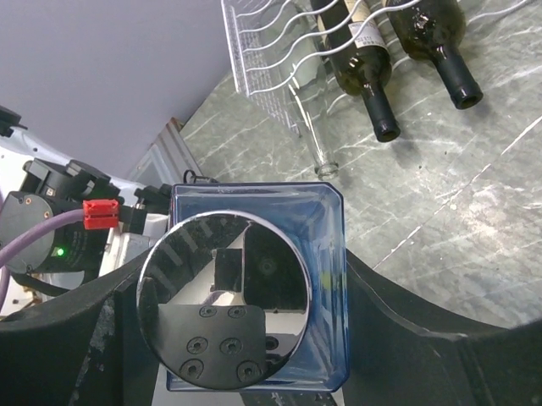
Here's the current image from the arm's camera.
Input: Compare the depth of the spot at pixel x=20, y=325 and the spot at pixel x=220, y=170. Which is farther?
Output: the spot at pixel x=220, y=170
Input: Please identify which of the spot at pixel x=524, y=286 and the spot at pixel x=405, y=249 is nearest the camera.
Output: the spot at pixel x=524, y=286
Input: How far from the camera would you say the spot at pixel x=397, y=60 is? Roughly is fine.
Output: approx. 52 cm
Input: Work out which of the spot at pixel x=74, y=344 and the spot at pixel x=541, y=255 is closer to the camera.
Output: the spot at pixel x=74, y=344
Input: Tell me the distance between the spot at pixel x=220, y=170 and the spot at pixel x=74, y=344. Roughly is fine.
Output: approx. 62 cm
